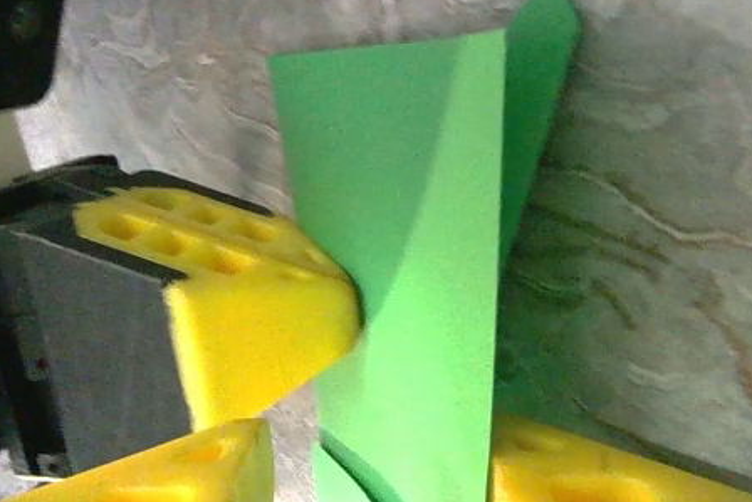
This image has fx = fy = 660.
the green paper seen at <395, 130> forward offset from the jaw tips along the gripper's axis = 40 mm
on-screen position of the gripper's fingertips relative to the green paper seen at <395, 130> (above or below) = below
